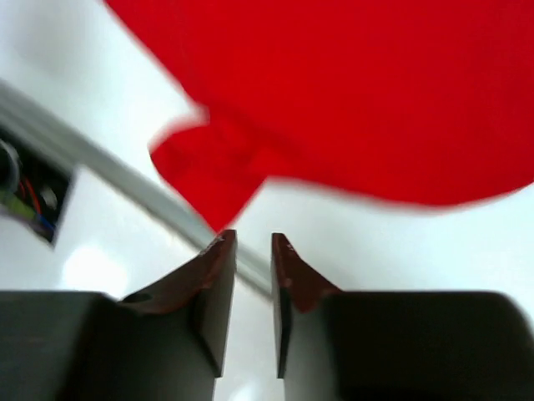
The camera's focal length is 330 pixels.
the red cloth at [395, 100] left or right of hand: Right.
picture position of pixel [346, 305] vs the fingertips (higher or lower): Lower.
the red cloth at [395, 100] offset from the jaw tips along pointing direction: 0.155 m.
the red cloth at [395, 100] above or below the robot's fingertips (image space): Above.
